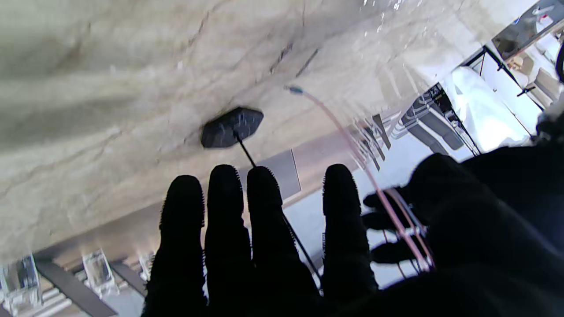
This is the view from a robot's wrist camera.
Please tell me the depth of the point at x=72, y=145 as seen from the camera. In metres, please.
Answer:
0.22 m
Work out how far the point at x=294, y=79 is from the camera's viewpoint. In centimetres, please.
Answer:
33 cm
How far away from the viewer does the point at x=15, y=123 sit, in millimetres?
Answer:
175 mm
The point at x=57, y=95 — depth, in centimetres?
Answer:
17 cm
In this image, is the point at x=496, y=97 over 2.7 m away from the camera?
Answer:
yes
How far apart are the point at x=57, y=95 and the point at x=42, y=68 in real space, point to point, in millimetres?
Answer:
27 mm
